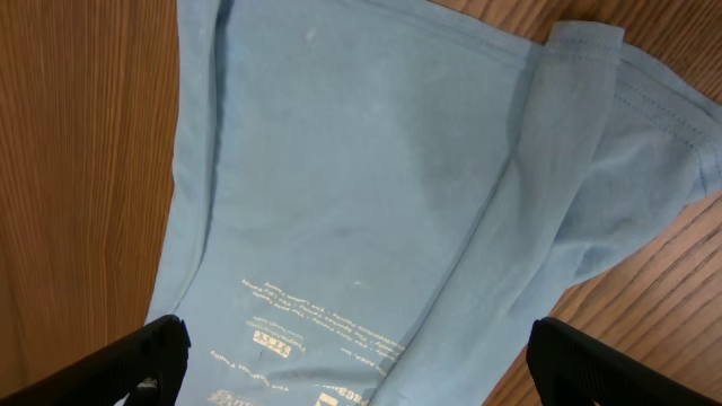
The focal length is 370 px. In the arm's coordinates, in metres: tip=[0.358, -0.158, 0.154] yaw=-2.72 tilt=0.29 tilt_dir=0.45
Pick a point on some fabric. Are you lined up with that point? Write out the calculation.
Fabric: pixel (432, 164)
Going straight down, the gripper lands at: (432, 153)
Offset right in the image ≈ 0.001 m
Offset up in the image ≈ -0.007 m
Image right, in the arm's axes = (cos(yaw), sin(yaw)) = (cos(-2.72), sin(-2.72)) = (-0.912, -0.409)
Image up, in the arm's axes = (-sin(yaw), cos(yaw)) = (0.409, -0.912)
Move = offset right × image right + offset up × image up = 0.001 × (-0.912, -0.409) + (-0.007) × (0.409, -0.912) = (-0.004, 0.006) m
Target = tip + move = (0.358, -0.158) + (-0.004, 0.006) = (0.354, -0.152) m
Length of the move = √((-0.004)² + 0.006²) = 0.007 m
Lined up (within 0.02 m)? 0.007 < 0.02, so yes
